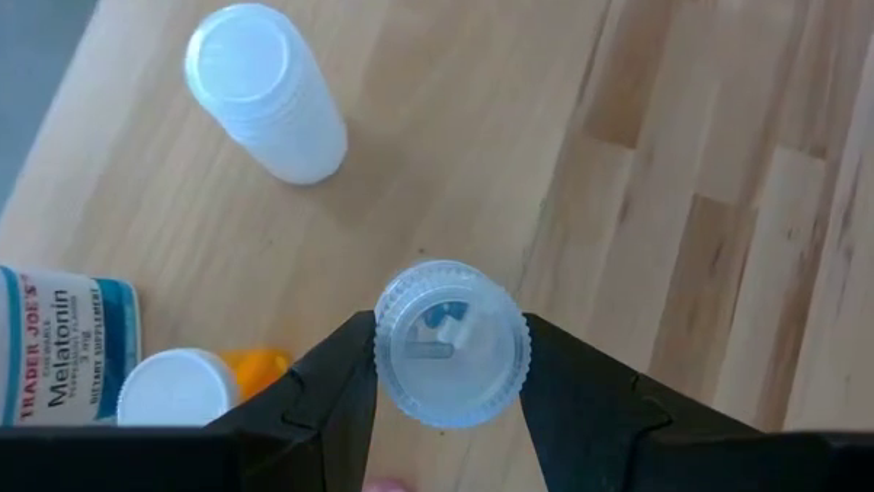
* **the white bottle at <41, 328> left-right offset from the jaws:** 10.8 cm to the left.
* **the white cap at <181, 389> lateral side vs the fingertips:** Left.
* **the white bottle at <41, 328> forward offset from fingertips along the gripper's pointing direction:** 1.3 cm.
